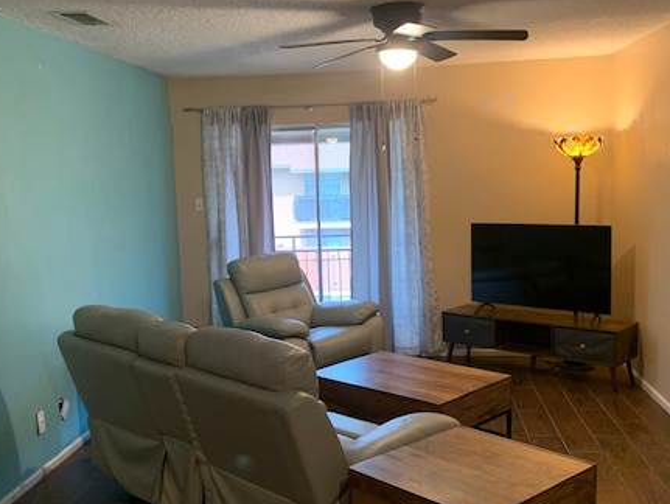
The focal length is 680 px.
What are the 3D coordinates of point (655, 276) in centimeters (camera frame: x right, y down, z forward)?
(216, 16, 462)

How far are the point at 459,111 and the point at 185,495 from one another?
399cm

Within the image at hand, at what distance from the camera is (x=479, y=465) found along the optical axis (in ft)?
7.42

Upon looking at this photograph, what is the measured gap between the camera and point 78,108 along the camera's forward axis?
14.1 ft

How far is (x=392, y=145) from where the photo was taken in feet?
19.1

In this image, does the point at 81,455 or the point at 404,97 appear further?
the point at 404,97

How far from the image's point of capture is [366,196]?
5.84 m

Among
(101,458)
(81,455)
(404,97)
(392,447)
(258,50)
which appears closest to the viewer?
(392,447)

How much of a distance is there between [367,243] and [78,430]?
2798 mm

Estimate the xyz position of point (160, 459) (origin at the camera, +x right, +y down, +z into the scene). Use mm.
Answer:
(-783, 933, 3032)

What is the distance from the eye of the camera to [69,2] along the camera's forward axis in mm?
3344

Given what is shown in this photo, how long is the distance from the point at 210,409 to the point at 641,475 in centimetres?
231

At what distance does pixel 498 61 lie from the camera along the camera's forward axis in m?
5.63

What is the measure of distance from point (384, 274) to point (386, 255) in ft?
0.53

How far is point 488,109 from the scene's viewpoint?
226 inches

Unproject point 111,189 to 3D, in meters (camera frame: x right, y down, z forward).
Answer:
(-1.56, -0.44, 4.74)

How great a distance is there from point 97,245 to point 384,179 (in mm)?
2477

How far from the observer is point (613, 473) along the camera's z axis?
11.5 feet

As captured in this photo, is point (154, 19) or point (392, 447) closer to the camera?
point (392, 447)

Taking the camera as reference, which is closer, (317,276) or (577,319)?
(577,319)

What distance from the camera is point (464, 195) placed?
19.2ft

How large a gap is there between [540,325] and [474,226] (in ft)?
3.14

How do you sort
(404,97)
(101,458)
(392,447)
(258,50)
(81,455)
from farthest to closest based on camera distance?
(404,97)
(258,50)
(81,455)
(101,458)
(392,447)
